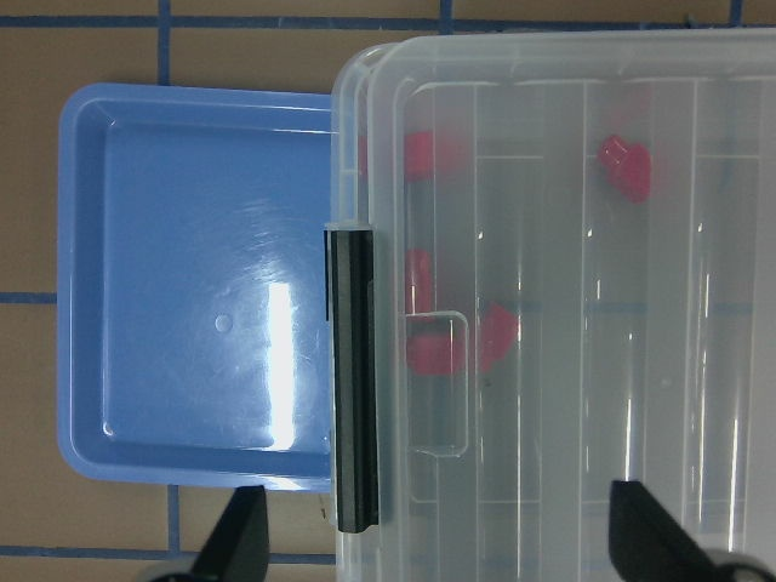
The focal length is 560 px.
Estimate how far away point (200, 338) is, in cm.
48.7
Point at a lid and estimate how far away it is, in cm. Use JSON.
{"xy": [192, 372], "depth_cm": 48.9}
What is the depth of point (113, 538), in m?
0.507
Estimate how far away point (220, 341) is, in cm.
48.6
